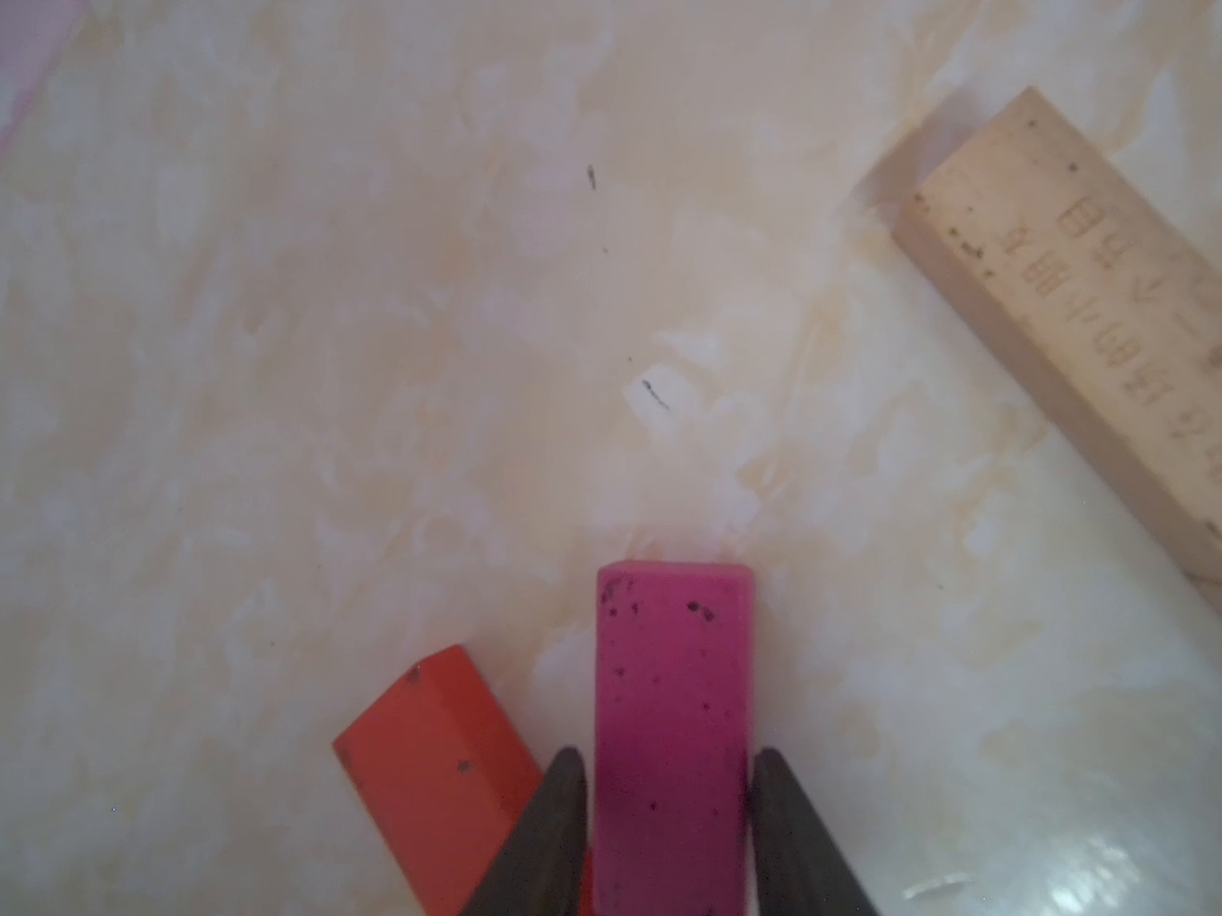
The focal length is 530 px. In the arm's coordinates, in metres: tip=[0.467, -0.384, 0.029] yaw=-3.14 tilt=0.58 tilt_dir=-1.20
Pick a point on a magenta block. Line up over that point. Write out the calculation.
Magenta block: at (668, 660)
Going straight down, the gripper lands at: (670, 770)
Error right in the image ≈ 0.000 m
Error up in the image ≈ 0.018 m
Image right, in the arm's axes = (cos(yaw), sin(yaw)) = (cos(-3.14), sin(-3.14)) = (-1.000, -0.002)
Image up, in the arm's axes = (-sin(yaw), cos(yaw)) = (0.002, -1.000)
Move = error right × image right + error up × image up = 0.000 × (-1.000, -0.002) + 0.018 × (0.002, -1.000) = (0.000, -0.018) m
New position = tip + move = (0.467, -0.384) + (0.000, -0.018) = (0.467, -0.402) m
Length of the move = √(0.000² + (-0.018)²) = 0.018 m
Lined up before moving (within 0.02 m)? 0.018 < 0.02, so yes
